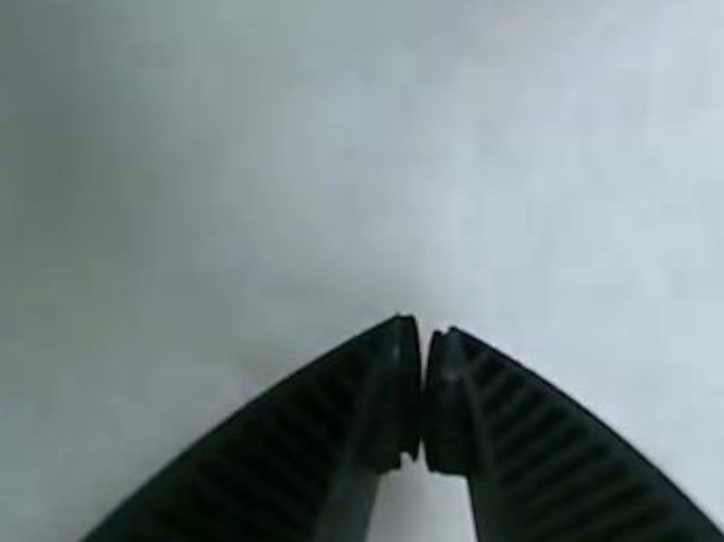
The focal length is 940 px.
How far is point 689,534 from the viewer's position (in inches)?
3.63

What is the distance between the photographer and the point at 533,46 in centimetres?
15.5

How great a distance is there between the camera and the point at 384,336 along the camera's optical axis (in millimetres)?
132

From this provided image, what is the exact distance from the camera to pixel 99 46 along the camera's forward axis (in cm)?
15.9

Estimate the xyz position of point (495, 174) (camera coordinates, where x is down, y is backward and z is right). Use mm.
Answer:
(-16, -154, 22)

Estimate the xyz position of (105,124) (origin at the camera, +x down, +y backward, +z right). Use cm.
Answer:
(-2.4, -15.9, -4.1)

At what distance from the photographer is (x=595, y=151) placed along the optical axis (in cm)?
15.4

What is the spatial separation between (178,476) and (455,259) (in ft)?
0.210

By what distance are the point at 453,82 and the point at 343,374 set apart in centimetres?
5.7

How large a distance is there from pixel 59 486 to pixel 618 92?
0.110 meters

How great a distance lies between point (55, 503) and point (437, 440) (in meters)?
0.066

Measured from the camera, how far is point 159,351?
0.514 feet

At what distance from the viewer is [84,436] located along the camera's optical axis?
157 mm

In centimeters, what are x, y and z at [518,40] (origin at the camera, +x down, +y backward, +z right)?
(-3.9, -15.5, 2.6)

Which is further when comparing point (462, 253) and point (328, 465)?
point (462, 253)

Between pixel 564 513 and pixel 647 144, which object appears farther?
pixel 647 144

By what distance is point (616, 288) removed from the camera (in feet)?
0.501

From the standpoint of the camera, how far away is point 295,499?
0.333 feet

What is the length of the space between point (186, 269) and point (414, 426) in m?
0.048

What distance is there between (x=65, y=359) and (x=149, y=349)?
1.3 centimetres

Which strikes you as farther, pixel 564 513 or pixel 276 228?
pixel 276 228
